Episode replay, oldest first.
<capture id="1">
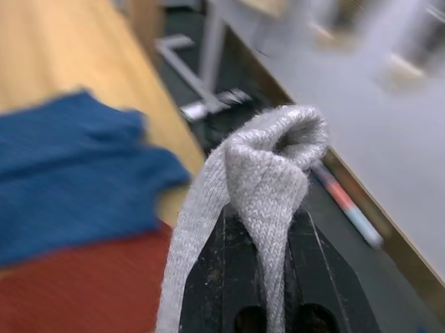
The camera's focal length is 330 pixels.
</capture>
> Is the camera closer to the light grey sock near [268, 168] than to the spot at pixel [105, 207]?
Yes
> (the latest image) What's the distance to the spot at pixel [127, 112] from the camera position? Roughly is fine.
13 inches
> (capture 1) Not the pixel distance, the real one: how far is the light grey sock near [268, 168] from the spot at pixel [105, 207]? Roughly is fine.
8 inches
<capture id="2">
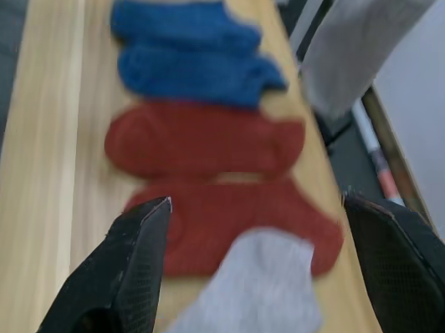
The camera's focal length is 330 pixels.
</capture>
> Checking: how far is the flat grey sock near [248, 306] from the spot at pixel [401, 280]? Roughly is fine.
7 inches
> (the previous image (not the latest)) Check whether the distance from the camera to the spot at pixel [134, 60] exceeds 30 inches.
No
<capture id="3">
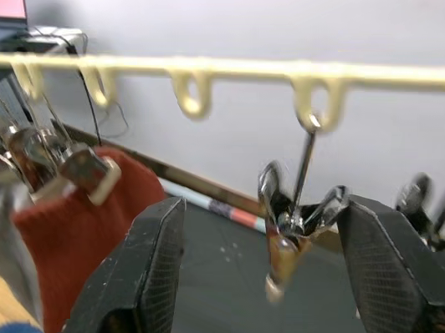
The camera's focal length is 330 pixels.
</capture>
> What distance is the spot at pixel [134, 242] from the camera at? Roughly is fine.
3 inches
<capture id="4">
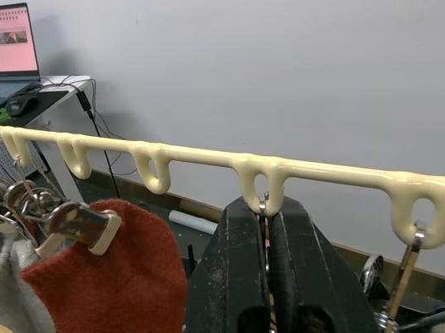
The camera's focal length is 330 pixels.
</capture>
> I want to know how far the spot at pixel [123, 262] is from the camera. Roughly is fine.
5 inches
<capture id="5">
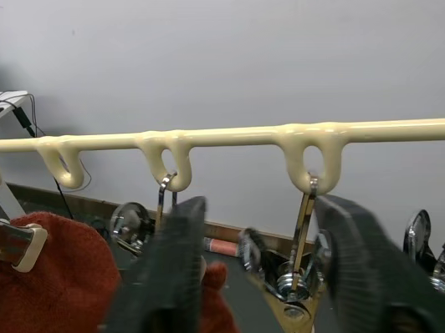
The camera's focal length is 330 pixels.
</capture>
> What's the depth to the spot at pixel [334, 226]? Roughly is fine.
3 inches
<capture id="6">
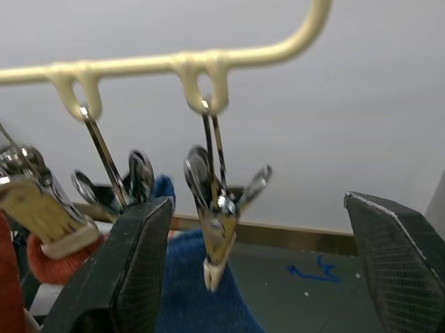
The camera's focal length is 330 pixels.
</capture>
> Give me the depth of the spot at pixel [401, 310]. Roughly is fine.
3 inches
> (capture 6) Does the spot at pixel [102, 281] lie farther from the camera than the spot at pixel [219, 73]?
No
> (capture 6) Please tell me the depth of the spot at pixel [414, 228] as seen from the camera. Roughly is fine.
3 inches
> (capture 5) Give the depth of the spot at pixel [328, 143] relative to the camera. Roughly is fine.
4 inches
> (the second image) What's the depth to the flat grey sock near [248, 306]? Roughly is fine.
9 inches
